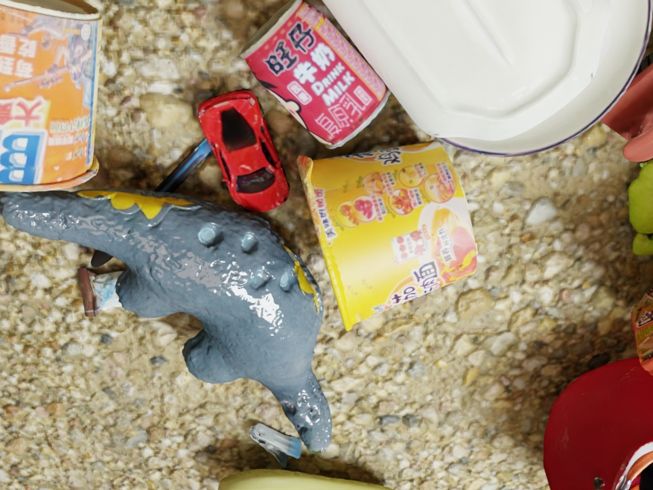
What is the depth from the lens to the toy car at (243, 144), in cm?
53.7
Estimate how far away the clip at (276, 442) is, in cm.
69.3
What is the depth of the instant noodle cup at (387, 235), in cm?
52.5
